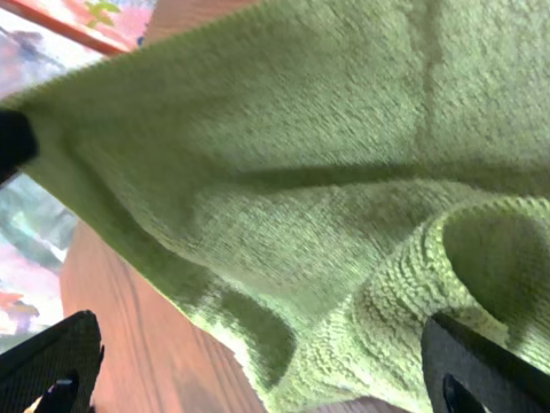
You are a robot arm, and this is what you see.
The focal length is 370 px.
please estimate depth for pixel (265,243)
A) 13.3 cm
B) 22.1 cm
Answer:
A
how far away is pixel (312,230) from the camera in this shot
A) 12.6 cm
B) 1.7 cm
C) 6.4 cm
D) 3.3 cm
Answer:
A
What's the depth to pixel (120,100)?
A) 12.9 cm
B) 6.9 cm
Answer:
A
Range to pixel (9,101)?
A) 12.4 cm
B) 25.0 cm
Answer:
A
How far is pixel (248,139) located from pixel (9,101)?
A) 32.5 cm
B) 8.5 cm
C) 4.3 cm
D) 16.6 cm
Answer:
B
distance from camera to pixel (368,142)?
A) 7.2 cm
B) 48.4 cm
C) 25.6 cm
D) 13.6 cm
Answer:
D
please estimate depth for pixel (44,263)
A) 94.5 cm
B) 183.4 cm
Answer:
A
